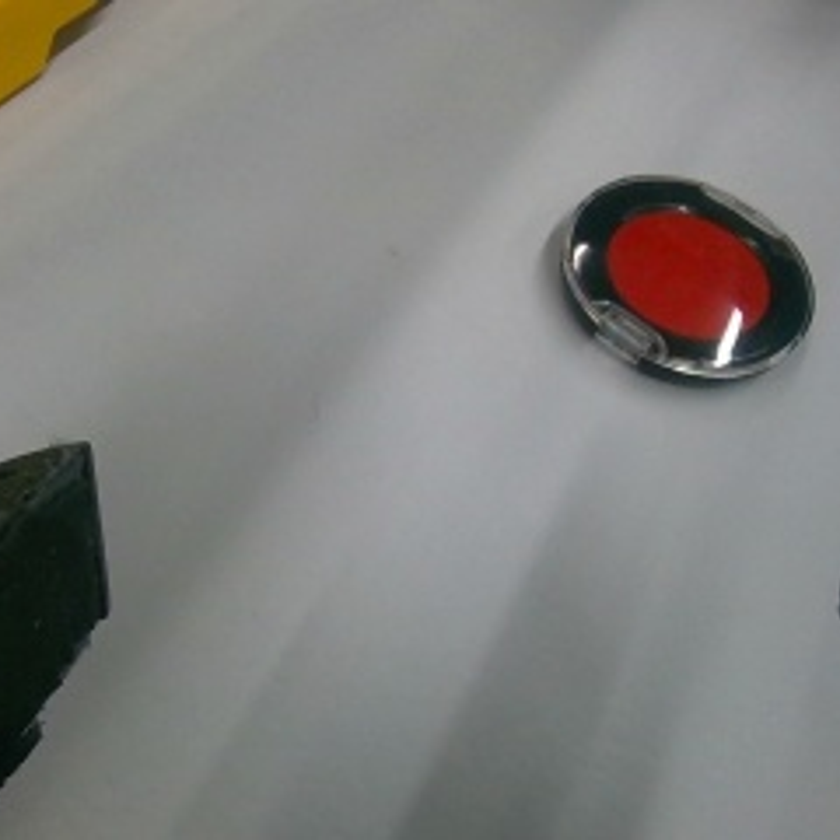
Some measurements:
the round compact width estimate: 61 millimetres
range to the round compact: 185 millimetres
